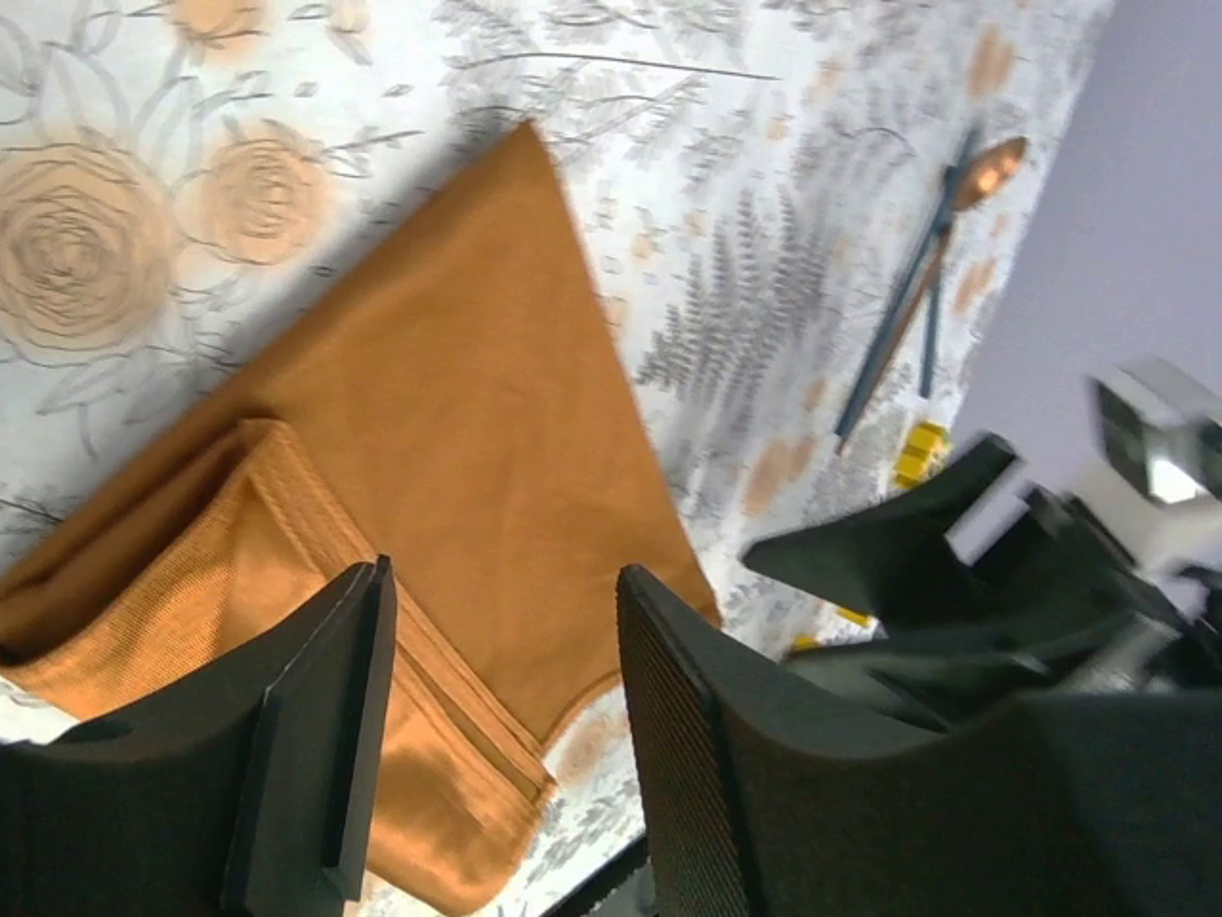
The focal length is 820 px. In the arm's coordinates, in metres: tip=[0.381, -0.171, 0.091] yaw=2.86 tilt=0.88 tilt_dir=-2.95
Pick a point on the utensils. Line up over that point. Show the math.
Utensils: at (919, 287)
Where the gripper would land: (297, 455)
Error right in the image ≈ 0.439 m
Error up in the image ≈ -0.058 m (measured in the arm's xy plane; from this camera angle, the point appears above the landing spot)
Image right, in the arm's axes = (cos(yaw), sin(yaw)) = (cos(2.86), sin(2.86)) = (-0.961, 0.278)
Image up, in the arm's axes = (-sin(yaw), cos(yaw)) = (-0.278, -0.961)
Move = error right × image right + error up × image up = 0.439 × (-0.961, 0.278) + (-0.058) × (-0.278, -0.961) = (-0.406, 0.178) m
Goal = tip + move = (0.381, -0.171) + (-0.406, 0.178) = (-0.025, 0.007) m
Distance to move = √((-0.406)² + 0.178²) = 0.443 m
Already lined up (within 0.02 m)? 0.443 ≥ 0.02, so no
